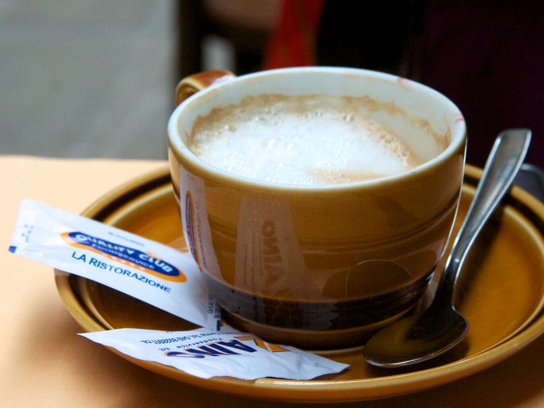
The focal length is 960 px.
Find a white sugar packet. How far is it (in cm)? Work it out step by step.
Pixel: (216, 353)
Opposite edges: (79, 334), (342, 370)
Size in the image = sqrt((342 - 79)**2 + (370 - 334)**2) = 265 px
Actual size ~ 7.5 cm
Distance = focal length * actual size / size in the image = 960 * 7.5 / 265 = 27.2 cm
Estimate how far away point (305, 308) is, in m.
0.29
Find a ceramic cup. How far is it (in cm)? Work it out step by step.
Pixel: (320, 227)
Opposite edges: (185, 232), (459, 190)
Size in the image = sqrt((459 - 185)**2 + (232 - 190)**2) = 277 px
Actual size ~ 8.2 cm
Distance = focal length * actual size / size in the image = 960 * 8.2 / 277 = 28.4 cm
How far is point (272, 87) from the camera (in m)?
0.35
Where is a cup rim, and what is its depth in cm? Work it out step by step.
Pixel: (361, 184)
Opposite edges: (167, 139), (464, 126)
Size in the image = sqrt((464 - 167)**2 + (139 - 126)**2) = 297 px
Actual size ~ 8.9 cm
Distance = focal length * actual size / size in the image = 960 * 8.9 / 297 = 28.8 cm
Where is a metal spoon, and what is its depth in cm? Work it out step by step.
Pixel: (441, 309)
Opposite edges: (399, 366), (526, 128)
Size in the image = sqrt((526 - 399)**2 + (366 - 128)**2) = 270 px
Actual size ~ 8.6 cm
Distance = focal length * actual size / size in the image = 960 * 8.6 / 270 = 30.6 cm
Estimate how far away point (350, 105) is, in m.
0.35
